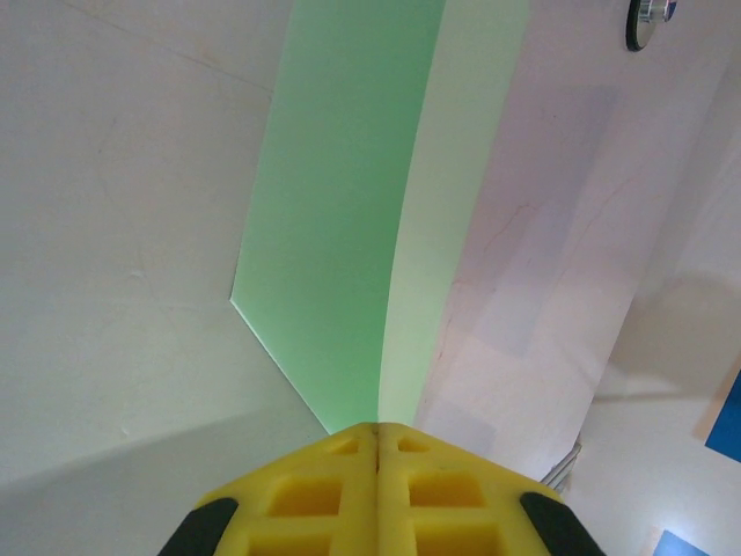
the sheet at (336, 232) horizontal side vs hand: Left.
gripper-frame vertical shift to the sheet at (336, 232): Up: 3.0 cm.
